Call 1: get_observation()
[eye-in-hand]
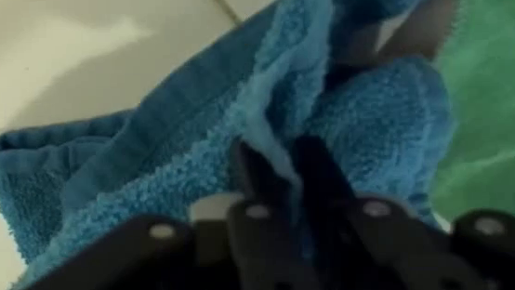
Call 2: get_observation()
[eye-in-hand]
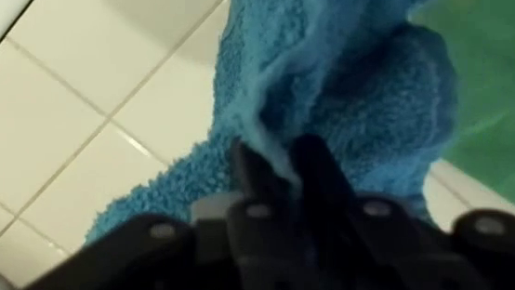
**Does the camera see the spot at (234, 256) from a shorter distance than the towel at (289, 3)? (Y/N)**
Y

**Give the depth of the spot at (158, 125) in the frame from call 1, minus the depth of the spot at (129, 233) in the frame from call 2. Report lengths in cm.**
7.7 cm

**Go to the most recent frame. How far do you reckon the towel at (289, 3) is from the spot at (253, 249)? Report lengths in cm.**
7.6 cm

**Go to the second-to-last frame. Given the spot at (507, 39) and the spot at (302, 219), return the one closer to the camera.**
the spot at (302, 219)

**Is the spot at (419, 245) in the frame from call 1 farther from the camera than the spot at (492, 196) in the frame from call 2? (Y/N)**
N

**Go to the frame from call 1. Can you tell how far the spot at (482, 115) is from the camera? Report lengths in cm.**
24.3 cm

